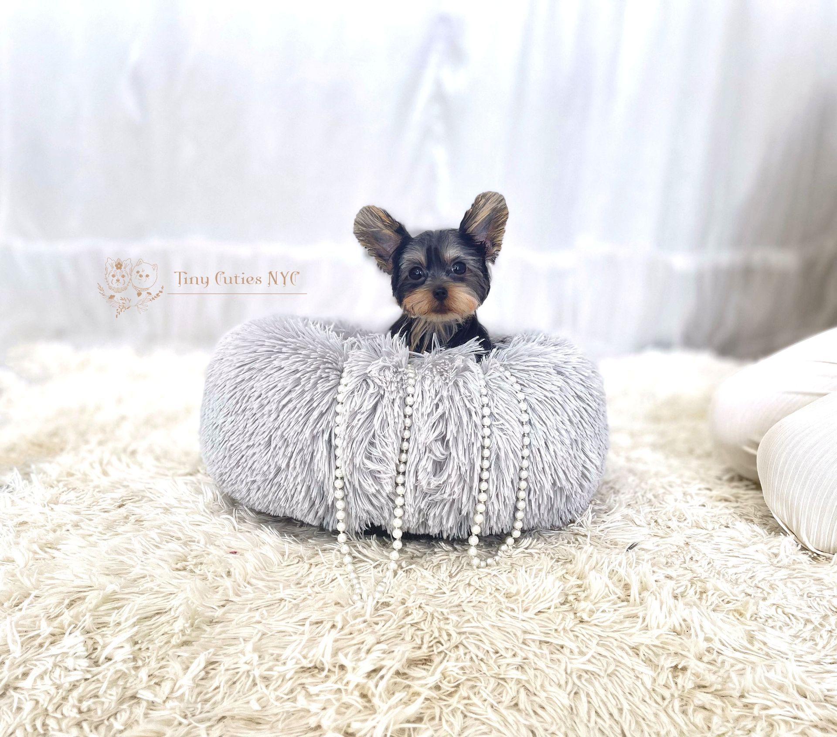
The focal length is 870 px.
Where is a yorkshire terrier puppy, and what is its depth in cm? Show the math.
Pixel: (438, 272)
Edges: (436, 230), (441, 346)
Size in the image = sqrt((441 - 436)^2 + (346 - 230)^2) = 116 px
True size: about 11.5 cm
Depth = focal length * true size / size in the image = 870 * 11.5 / 116 = 86.2 cm
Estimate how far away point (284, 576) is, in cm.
80.1
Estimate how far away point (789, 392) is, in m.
0.982
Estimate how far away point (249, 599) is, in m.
0.767
